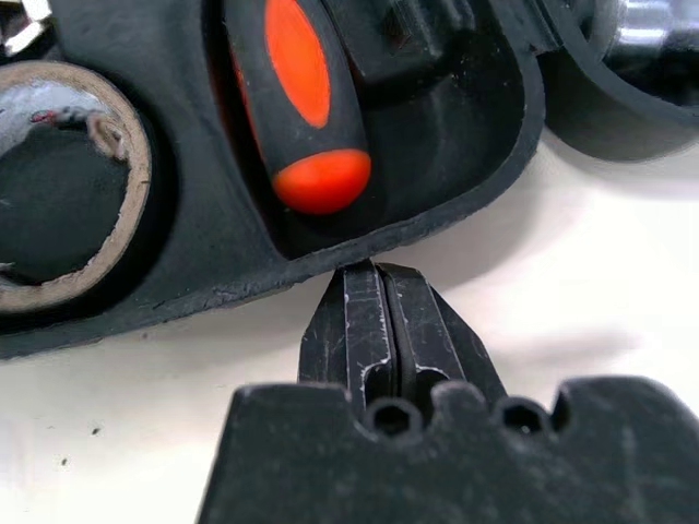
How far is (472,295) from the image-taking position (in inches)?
4.15

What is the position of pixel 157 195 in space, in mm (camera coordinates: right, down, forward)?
(-38, -13, 88)

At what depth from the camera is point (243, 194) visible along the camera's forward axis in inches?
3.66

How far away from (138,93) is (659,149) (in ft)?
0.410

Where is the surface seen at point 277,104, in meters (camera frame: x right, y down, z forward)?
(-0.014, -0.033, 0.091)

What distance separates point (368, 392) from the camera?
0.214 ft

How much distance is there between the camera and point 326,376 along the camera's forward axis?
66 mm

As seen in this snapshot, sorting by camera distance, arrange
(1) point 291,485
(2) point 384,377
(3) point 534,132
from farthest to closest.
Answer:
(3) point 534,132 > (2) point 384,377 > (1) point 291,485

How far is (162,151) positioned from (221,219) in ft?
0.065

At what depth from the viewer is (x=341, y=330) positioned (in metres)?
0.074

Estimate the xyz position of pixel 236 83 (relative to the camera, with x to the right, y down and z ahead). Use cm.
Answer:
(-2.5, -4.1, 10.0)

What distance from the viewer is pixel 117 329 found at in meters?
0.081

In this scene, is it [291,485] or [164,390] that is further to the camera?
[164,390]

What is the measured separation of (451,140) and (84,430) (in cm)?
11.8

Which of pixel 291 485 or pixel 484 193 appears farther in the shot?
pixel 484 193

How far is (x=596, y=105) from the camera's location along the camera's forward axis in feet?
0.334

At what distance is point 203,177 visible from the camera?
0.309ft

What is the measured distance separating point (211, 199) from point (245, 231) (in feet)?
0.036

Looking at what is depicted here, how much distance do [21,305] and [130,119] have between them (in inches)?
1.71

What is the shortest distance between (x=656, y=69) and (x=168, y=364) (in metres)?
0.143

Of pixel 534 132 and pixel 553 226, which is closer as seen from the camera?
pixel 534 132

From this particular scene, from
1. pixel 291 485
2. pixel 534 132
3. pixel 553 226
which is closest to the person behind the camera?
pixel 291 485

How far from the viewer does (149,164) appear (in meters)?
0.087
